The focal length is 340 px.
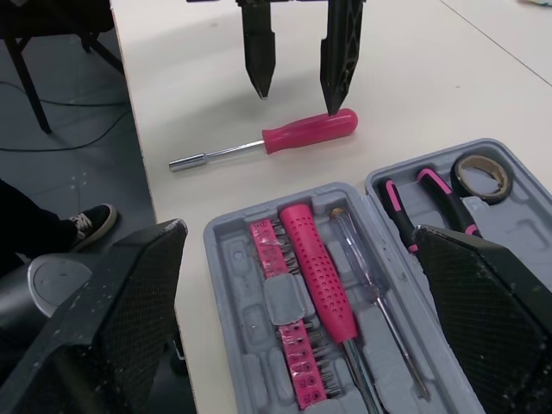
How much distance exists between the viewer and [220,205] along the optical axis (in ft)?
0.930

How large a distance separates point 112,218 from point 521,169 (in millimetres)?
1114

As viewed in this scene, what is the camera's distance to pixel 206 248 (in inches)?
9.87

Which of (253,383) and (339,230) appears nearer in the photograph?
(253,383)

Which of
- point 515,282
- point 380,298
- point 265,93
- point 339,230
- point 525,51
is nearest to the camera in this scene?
point 515,282

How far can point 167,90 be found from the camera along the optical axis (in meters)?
0.369

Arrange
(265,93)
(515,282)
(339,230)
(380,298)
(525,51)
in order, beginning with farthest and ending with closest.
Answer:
1. (525,51)
2. (265,93)
3. (339,230)
4. (380,298)
5. (515,282)

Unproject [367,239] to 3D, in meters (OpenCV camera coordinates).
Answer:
(0.063, 0.021, 0.238)

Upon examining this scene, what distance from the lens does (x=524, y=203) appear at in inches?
9.87

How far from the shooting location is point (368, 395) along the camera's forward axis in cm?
19.2

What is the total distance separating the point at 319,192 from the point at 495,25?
0.321 m

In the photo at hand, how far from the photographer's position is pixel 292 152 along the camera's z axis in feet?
1.003

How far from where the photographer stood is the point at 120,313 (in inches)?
2.40

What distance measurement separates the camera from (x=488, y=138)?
270mm

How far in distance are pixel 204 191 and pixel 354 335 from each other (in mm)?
167

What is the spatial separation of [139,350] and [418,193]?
23.9 centimetres

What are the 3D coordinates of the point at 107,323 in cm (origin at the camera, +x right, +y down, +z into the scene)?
(-2.9, 1.9, 5.7)

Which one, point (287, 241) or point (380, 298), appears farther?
point (287, 241)

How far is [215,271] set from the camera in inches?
9.50

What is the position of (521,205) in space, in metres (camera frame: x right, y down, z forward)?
(0.182, -0.002, 0.251)

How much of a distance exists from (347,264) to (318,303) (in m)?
0.036

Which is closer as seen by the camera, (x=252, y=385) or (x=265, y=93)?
(x=252, y=385)

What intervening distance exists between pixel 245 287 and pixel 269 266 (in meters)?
0.023
